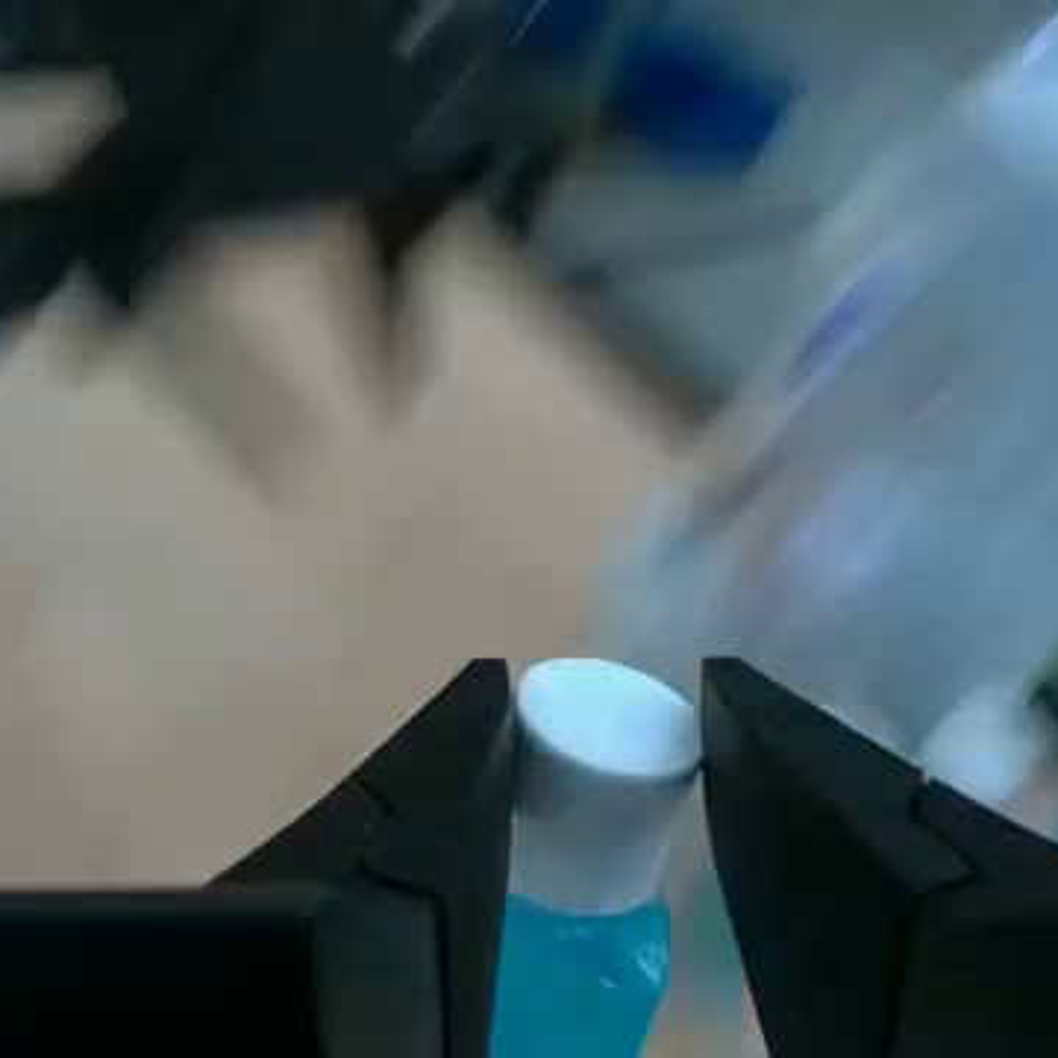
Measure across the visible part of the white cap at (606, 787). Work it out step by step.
Actual size ≈ 2.8 cm
Edges: (602, 913), (611, 664)
Size in the image = √((611 − 602)² + (913 − 664)²) = 249 px
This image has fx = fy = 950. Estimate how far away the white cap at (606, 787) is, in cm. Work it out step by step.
Distance = focal length × actual size ÷ size in the image = 950 × 2.8 ÷ 249 = 10.7 cm
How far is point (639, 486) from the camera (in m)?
0.402
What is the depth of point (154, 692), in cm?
29.1
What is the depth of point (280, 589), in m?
0.328
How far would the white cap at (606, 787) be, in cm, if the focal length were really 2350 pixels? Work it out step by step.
Distance = focal length × actual size ÷ size in the image = 2350 × 2.8 ÷ 249 = 26.4 cm
